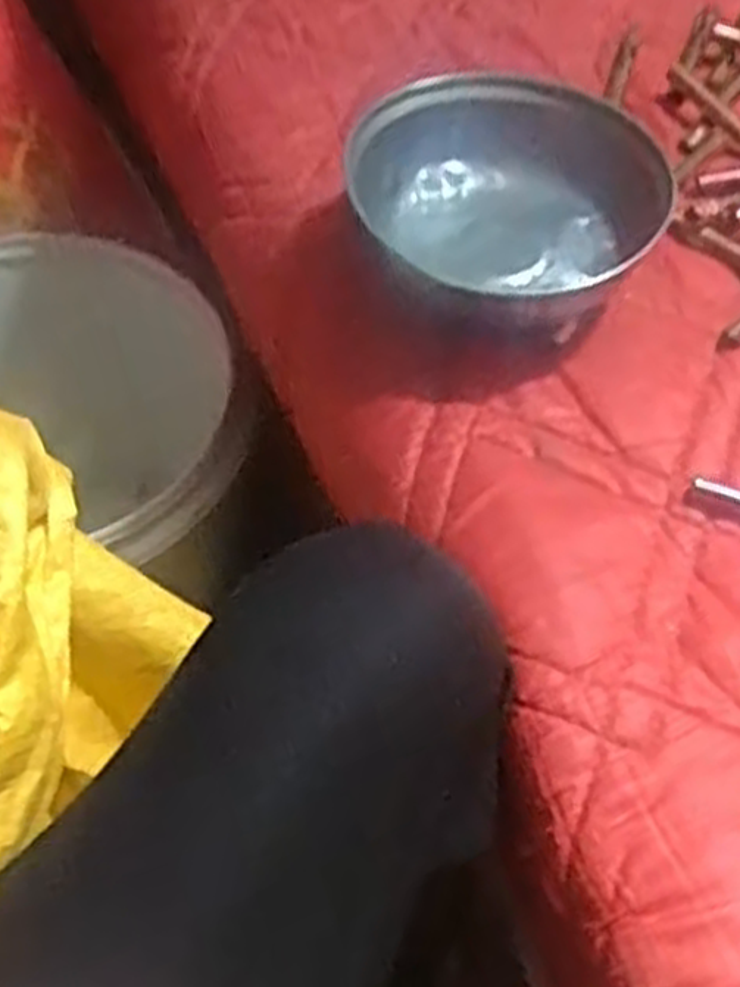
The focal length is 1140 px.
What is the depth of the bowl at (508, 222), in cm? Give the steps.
Edges: (348, 206), (674, 206)
Physical size ≈ 14.7 cm
Size in the image = 674 - 348 = 326 px
Distance from the camera = focal length · physical size / size in the image = 1140 · 14.7 / 326 = 51.4 cm
